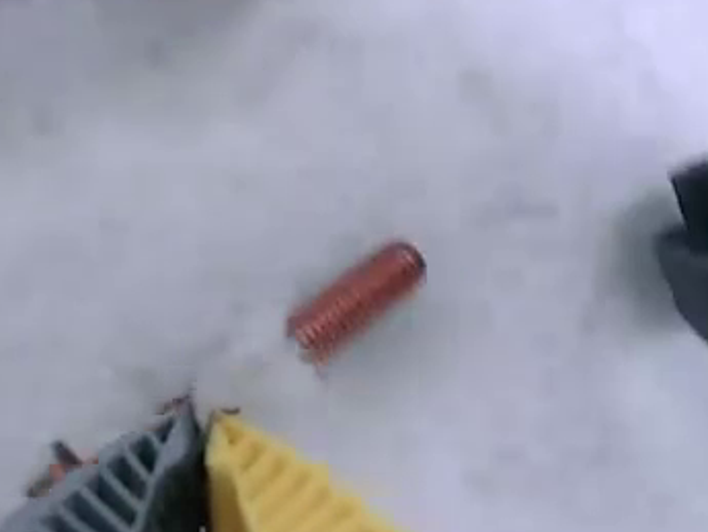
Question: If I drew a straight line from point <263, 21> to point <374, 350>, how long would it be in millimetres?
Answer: 68 mm

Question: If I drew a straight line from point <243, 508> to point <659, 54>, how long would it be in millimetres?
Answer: 150 mm

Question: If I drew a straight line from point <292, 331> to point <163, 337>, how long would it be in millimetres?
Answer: 24 mm

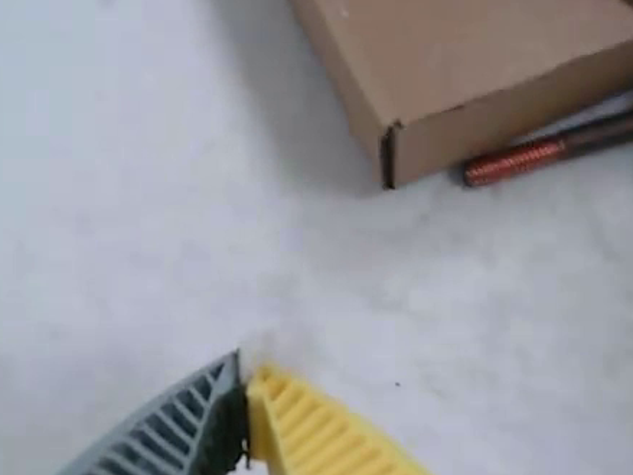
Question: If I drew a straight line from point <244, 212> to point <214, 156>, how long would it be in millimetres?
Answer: 28 mm

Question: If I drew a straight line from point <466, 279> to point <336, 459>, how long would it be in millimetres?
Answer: 116 mm

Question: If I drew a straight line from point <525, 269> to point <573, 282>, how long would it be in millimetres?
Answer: 14 mm

